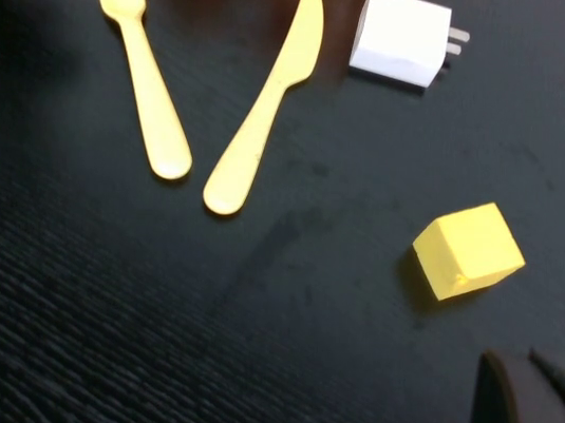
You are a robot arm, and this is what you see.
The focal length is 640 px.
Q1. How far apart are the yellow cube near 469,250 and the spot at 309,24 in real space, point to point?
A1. That's roughly 18.0 cm.

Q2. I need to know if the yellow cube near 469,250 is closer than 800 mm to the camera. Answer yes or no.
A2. yes

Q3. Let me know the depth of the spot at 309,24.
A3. The spot at 309,24 sits about 41.2 cm away.

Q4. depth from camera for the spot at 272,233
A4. It's 34.8 cm away.

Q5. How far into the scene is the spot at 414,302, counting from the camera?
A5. 34.7 cm from the camera.

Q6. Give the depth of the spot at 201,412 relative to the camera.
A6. Looks like 30.2 cm.

